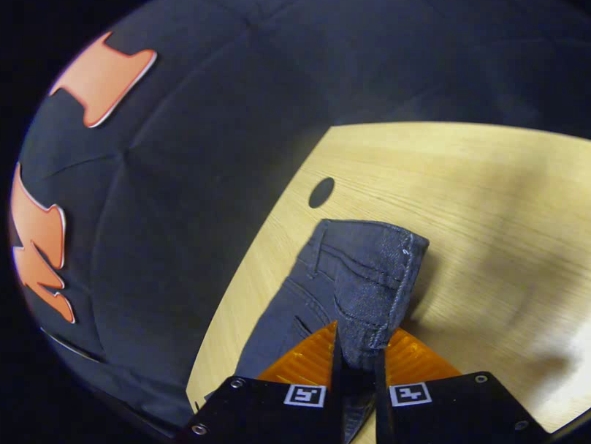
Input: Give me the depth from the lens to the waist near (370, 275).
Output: It's 14.1 centimeters away.
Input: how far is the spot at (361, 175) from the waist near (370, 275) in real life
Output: About 18.1 centimeters, straight-line.
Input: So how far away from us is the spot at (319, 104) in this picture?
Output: Maybe 40.9 centimeters.
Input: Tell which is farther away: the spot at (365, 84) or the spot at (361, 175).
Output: the spot at (365, 84)
